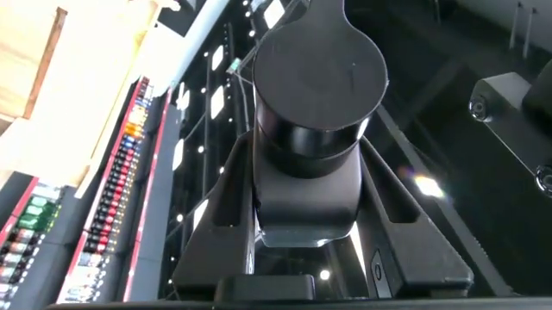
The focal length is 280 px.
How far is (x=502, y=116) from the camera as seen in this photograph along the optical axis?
0.186 meters

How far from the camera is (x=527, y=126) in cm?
16.9

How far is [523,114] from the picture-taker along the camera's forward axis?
0.562 feet
